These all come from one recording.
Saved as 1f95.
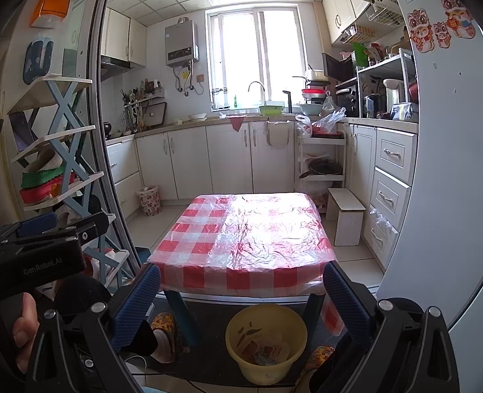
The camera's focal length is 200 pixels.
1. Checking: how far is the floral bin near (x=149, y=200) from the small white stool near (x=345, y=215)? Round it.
Roughly 162 cm.
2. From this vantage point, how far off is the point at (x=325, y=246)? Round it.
The camera is 49 cm from the point at (x=325, y=246).
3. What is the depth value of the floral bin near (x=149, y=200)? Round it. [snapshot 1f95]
Somewhere near 174 cm.
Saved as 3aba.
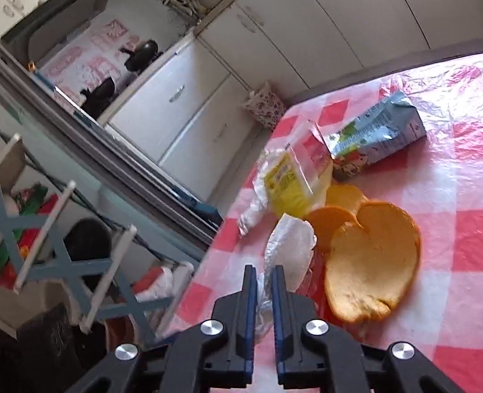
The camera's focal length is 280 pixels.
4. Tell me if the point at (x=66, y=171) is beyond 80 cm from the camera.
nope
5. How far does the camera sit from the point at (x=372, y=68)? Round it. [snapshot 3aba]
115 cm.
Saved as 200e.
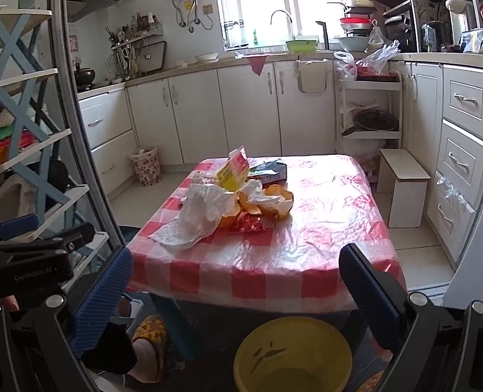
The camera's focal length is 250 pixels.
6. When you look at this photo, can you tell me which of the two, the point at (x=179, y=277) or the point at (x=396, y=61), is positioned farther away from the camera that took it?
My answer is the point at (x=396, y=61).
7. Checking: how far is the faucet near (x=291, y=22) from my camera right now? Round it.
I'd estimate 159 cm.
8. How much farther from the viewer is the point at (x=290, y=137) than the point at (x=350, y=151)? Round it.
My estimate is 26 cm.
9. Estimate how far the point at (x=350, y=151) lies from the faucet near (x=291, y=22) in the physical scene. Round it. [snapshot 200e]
Approximately 114 cm.
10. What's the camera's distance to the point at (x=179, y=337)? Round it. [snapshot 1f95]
Looks like 65 cm.
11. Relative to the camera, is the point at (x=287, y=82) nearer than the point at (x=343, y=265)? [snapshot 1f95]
nope
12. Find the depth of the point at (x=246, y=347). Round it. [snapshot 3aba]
About 7 cm.
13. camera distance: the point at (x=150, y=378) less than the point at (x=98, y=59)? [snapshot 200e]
yep
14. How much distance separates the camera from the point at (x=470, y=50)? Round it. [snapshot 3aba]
Approximately 74 cm.
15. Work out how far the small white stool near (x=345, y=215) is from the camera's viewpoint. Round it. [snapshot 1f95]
Its depth is about 107 cm.
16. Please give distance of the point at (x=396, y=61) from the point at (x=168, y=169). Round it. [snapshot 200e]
178 cm
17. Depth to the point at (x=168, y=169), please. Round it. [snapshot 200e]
Looks like 193 cm.
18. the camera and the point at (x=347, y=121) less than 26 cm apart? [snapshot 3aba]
nope
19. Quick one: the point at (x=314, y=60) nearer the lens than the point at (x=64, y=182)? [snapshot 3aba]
nope
